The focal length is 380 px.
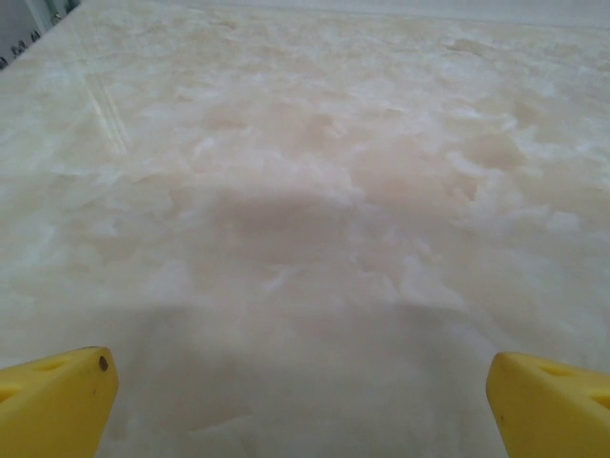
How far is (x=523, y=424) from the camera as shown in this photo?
0.081 meters

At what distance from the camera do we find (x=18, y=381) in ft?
0.236

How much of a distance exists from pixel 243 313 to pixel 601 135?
259mm

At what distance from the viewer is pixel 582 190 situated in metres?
0.211

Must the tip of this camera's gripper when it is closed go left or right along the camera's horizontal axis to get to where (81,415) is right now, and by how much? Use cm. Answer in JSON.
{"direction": "left", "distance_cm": 4.8}

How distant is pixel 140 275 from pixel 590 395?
0.161 metres

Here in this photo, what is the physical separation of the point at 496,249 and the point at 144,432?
171 millimetres

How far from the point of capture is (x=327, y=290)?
16.6 cm

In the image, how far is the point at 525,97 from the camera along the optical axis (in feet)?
0.892

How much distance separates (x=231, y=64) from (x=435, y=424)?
274mm

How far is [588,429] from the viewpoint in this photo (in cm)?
6.3

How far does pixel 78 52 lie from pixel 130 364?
10.79 inches

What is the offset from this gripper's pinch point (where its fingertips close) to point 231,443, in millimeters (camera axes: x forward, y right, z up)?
(33, -24, -38)

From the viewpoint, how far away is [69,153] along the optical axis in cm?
22.1

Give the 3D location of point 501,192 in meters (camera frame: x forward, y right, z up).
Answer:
(0.208, 0.114, 0.022)

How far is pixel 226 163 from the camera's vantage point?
0.218 m

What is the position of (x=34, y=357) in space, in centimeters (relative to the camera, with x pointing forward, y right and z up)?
(14.4, -10.2, -4.8)

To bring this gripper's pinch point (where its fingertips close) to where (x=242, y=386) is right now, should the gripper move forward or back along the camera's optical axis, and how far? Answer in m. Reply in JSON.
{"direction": "forward", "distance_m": 0.045}

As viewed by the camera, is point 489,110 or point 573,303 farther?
point 489,110

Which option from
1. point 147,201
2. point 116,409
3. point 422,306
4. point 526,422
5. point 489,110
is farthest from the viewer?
point 489,110

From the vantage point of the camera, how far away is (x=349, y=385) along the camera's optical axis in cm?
14.0

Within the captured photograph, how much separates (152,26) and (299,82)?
6.37 inches

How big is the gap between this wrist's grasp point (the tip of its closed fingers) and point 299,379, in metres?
0.052

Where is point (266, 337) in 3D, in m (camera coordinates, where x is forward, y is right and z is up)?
(0.152, -0.013, -0.042)

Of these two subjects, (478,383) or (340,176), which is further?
(340,176)

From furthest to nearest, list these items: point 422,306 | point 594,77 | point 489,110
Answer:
point 594,77 → point 489,110 → point 422,306

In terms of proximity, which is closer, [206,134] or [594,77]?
[206,134]
